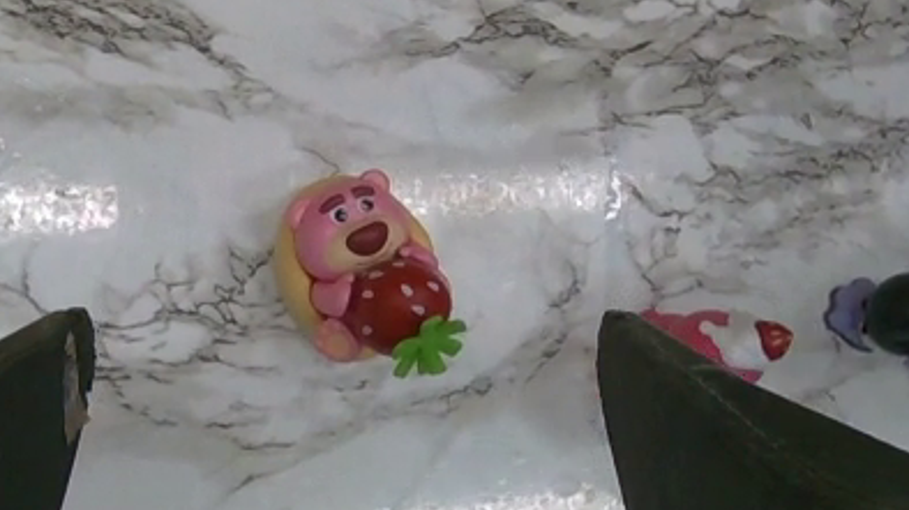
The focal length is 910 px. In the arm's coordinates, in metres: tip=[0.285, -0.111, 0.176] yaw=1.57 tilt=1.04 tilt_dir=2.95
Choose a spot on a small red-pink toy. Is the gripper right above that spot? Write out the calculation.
Small red-pink toy: at (734, 338)
Where the gripper would land: (210, 337)
Gap right in the image ≈ 0.164 m
Gap up in the image ≈ -0.001 m
Image right, in the arm's axes = (cos(yaw), sin(yaw)) = (cos(1.57), sin(1.57)) = (0.001, 1.000)
Image up, in the arm's axes = (-sin(yaw), cos(yaw)) = (-1.000, 0.001)
Move = gap right × image right + gap up × image up = 0.164 × (0.001, 1.000) + (-0.001) × (-1.000, 0.001) = (0.001, 0.164) m
New position = tip + move = (0.285, -0.111) + (0.001, 0.164) = (0.286, 0.053) m
Length of the move = √(0.001² + 0.164²) = 0.164 m
Lined up (within 0.02 m)? 0.164 ≥ 0.02, so no
